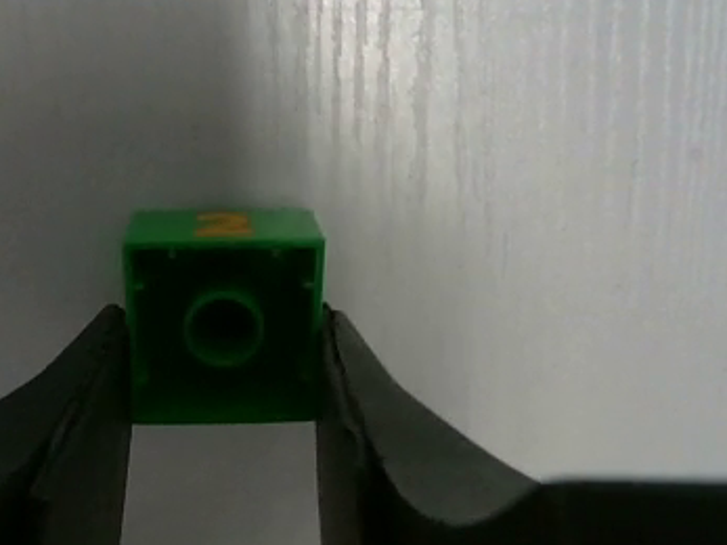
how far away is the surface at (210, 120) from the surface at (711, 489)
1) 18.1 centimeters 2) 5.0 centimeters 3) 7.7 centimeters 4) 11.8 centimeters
4
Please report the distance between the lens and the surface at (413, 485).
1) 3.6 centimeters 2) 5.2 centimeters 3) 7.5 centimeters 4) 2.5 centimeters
3
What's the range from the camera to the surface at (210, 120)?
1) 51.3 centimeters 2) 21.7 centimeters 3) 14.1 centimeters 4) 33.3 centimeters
3
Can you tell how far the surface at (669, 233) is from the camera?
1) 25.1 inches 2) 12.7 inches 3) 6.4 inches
3
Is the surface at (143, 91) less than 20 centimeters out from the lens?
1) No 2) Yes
2
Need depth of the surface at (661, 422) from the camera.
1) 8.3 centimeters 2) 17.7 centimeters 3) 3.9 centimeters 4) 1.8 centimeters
2
